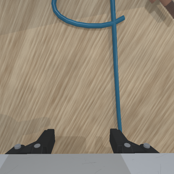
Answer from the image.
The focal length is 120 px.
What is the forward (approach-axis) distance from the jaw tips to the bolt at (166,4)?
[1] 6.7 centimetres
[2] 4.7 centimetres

[1]

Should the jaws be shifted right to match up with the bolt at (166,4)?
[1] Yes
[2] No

[1]

